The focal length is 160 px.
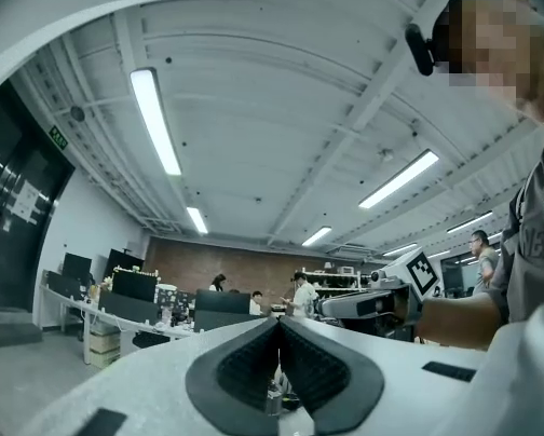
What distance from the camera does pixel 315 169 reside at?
214.1 centimetres

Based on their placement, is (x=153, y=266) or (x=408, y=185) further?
(x=153, y=266)

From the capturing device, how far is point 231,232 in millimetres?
4224

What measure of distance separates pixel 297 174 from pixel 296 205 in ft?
1.925

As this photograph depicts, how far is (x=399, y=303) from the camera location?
174 millimetres

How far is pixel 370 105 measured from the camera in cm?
114.1

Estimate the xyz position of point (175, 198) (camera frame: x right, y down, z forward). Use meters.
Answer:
(-1.967, -0.441, 3.061)

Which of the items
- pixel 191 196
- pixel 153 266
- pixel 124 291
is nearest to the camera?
pixel 124 291

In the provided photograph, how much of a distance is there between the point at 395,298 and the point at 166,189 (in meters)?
3.472

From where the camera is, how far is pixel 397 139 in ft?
5.229

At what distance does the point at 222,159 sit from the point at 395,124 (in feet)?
7.056

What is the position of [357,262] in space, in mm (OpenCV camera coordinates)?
(2735, 1380, 4699)

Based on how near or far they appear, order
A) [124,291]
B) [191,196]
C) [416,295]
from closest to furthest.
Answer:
[416,295] < [124,291] < [191,196]

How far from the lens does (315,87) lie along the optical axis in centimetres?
127.4

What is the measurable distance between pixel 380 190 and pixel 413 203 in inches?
56.72

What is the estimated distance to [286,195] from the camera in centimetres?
292.5

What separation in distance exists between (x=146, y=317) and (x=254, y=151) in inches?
92.68

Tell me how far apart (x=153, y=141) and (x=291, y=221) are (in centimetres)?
313.1

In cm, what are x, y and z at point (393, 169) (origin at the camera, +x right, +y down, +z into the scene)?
(174.8, -73.3, 203.6)

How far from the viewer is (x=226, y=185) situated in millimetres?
2714

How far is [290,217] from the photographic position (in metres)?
3.209

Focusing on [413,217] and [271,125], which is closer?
[271,125]

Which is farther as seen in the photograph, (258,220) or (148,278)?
(258,220)
